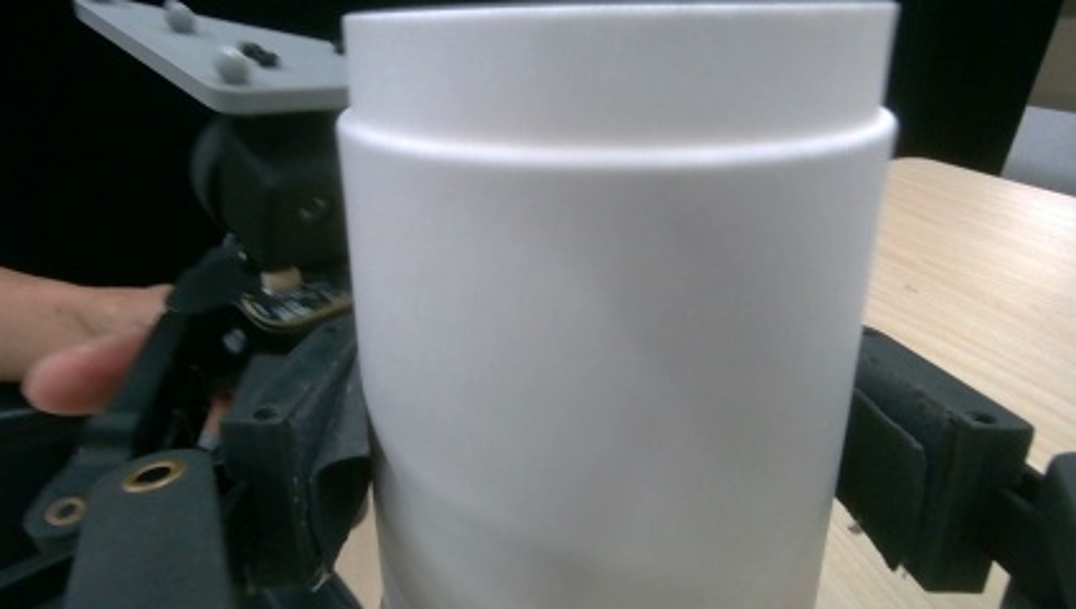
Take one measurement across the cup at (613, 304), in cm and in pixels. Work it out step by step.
Physical size: about 5.6 cm
Edges: (356, 304), (864, 304)
Size in pixels = 864 - 356 = 508 px
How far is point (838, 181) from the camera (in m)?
0.048
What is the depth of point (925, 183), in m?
0.490
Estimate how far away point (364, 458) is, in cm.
6.9
